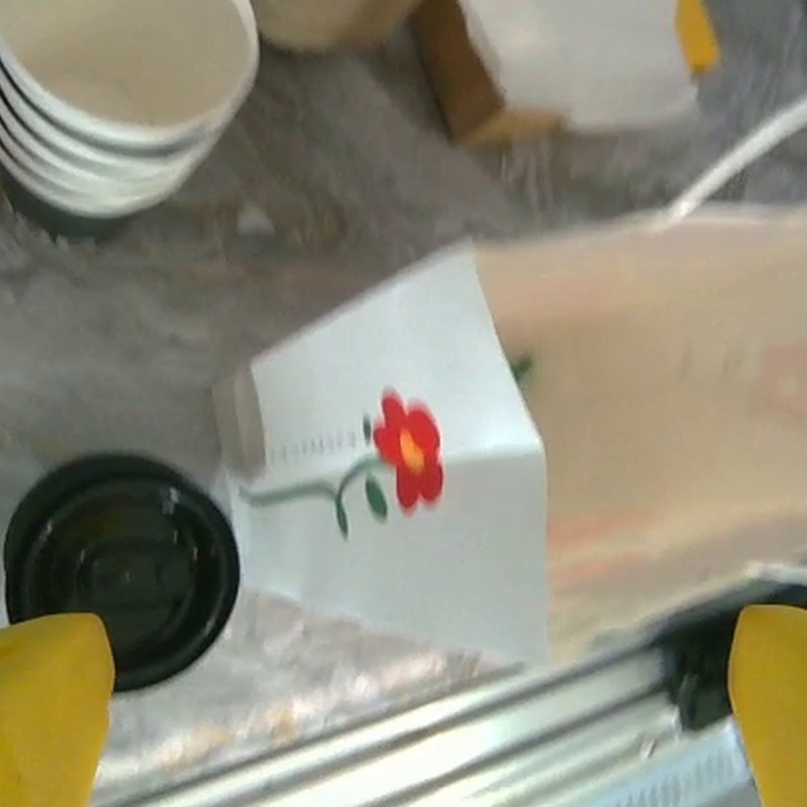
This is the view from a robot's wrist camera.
Input: When the gripper slides sideways to push the black lid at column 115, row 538, which side of the gripper leads, left or right, from the camera's view?
[a] left
[b] right
Output: a
Input: Suppose the black lid gets flicked horizontally so it leaves the picture as soon as possible. Does it go right or left?
[a] right
[b] left
Output: b
